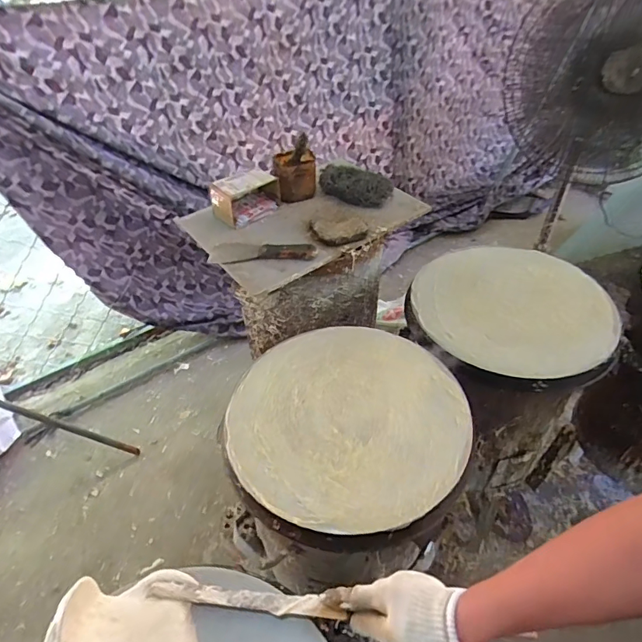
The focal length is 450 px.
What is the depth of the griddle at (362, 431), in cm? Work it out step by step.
Edges: (223, 431), (473, 431)
Actual size: about 41.0 cm
Size in the image = 473 - 223 = 250 px
Distance = focal length * actual size / size in the image = 450 * 41.0 / 250 = 73.8 cm
